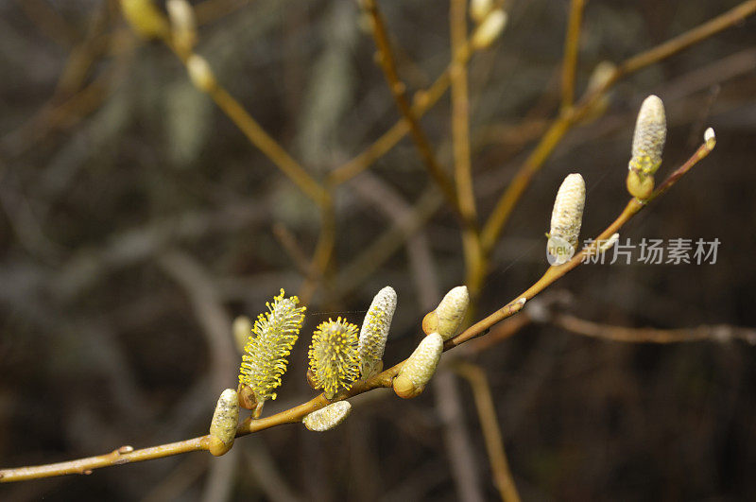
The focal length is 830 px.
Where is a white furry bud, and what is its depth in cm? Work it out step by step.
Pixel: (376, 331)
Opposite edges: (365, 377), (386, 285)
Apparent span = √((386 − 365)² + (377 − 285)²) = 94 px
Physical span ≈ 2.3 cm
Distance = focal length × physical span ÷ apparent span = 830 × 2.3 ÷ 94 = 20.3 cm
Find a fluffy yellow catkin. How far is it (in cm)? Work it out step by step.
Pixel: (270, 348)
Opposite edges: (254, 415), (289, 297)
Apparent span = √((289 − 254)² + (415 − 297)²) = 123 px
Physical span ≈ 3.2 cm
Distance = focal length × physical span ÷ apparent span = 830 × 3.2 ÷ 123 = 21.6 cm
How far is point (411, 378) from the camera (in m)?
0.204
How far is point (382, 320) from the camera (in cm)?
20.5
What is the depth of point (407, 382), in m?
0.205
